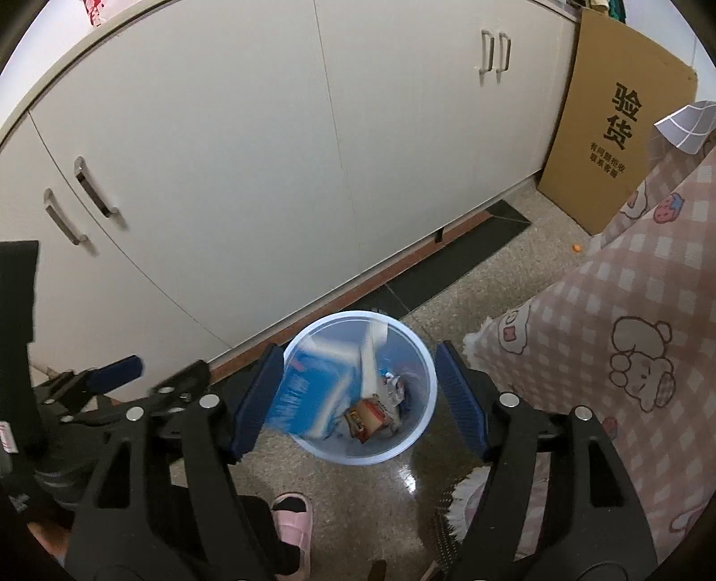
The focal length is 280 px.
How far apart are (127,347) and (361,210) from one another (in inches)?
22.89

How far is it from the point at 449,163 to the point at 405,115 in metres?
0.207

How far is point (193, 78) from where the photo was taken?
8.37 inches

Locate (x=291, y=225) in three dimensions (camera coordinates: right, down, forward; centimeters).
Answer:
(-11.9, -8.9, 47.1)

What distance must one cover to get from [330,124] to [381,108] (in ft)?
0.308

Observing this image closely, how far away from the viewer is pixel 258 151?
1.110ft

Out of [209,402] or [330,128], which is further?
[330,128]

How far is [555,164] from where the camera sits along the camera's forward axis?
81.1 cm

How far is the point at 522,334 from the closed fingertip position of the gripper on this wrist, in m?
0.180

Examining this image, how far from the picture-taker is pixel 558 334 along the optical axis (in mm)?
174

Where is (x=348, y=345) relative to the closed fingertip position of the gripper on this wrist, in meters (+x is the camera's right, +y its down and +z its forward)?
(-0.023, 0.098, 0.387)

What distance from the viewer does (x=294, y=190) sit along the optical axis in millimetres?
422

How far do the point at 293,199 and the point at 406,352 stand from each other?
32.2cm

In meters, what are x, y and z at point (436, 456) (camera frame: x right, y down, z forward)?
(0.175, 0.410, 0.511)

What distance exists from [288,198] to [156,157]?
22.3 centimetres

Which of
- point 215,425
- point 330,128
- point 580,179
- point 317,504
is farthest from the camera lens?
point 580,179

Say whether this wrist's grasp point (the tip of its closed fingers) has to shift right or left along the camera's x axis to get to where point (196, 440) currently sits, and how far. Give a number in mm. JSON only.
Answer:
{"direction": "left", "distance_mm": 44}

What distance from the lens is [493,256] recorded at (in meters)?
0.795

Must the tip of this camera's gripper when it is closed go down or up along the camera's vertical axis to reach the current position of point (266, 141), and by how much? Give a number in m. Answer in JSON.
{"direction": "up", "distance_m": 0.221}

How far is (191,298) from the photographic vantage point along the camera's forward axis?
0.446 m

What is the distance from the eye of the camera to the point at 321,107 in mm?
339

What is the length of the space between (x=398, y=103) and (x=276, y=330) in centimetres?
59.5

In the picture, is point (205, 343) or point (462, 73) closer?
point (462, 73)

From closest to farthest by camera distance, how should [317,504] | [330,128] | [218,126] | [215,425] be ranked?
1. [215,425]
2. [218,126]
3. [330,128]
4. [317,504]

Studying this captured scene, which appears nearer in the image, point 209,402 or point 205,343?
point 209,402

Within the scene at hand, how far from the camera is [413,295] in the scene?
75.3 cm

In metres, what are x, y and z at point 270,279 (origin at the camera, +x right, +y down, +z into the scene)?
(-0.179, 0.009, 0.539)
